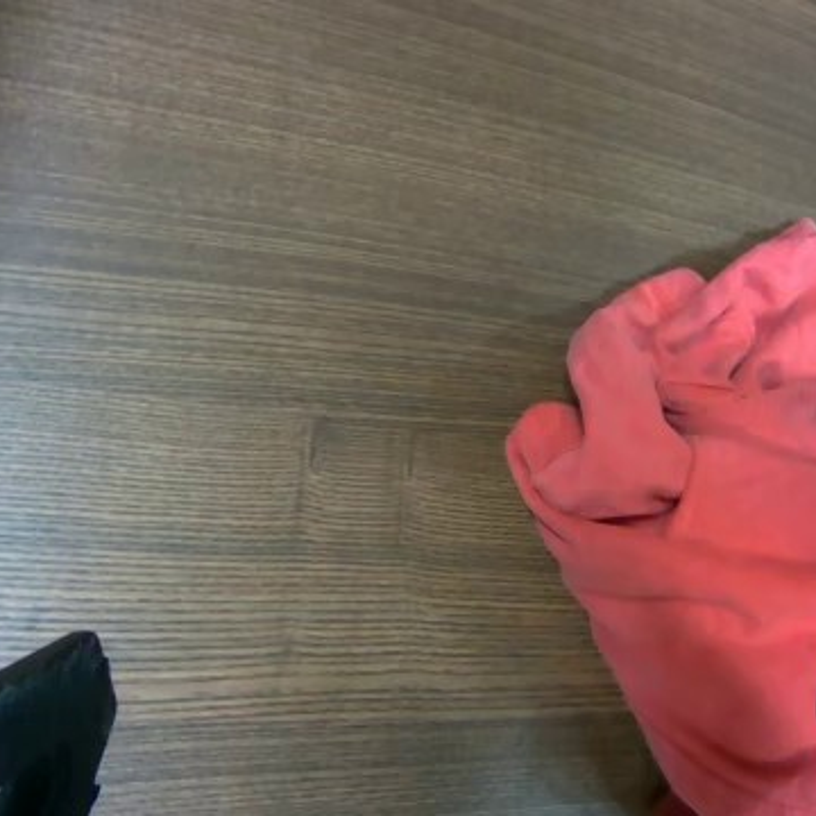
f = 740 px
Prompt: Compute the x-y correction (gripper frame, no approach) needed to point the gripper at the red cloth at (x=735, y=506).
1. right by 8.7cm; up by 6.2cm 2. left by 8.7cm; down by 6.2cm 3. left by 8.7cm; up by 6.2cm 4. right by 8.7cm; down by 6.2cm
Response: 4

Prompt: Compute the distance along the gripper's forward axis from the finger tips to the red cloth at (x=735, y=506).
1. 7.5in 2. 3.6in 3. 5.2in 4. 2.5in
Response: 3

